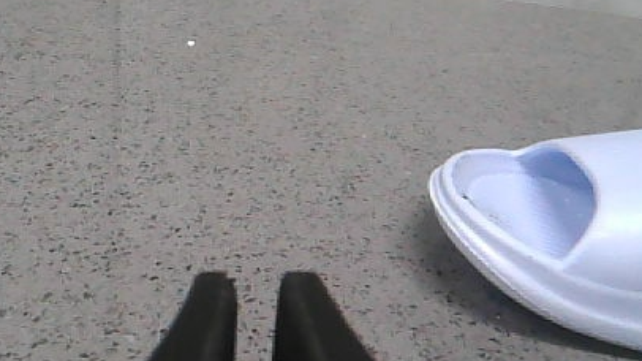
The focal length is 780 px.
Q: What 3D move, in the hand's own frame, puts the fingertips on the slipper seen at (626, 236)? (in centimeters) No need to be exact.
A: 11 centimeters to the right, 5 centimeters down, 11 centimeters forward
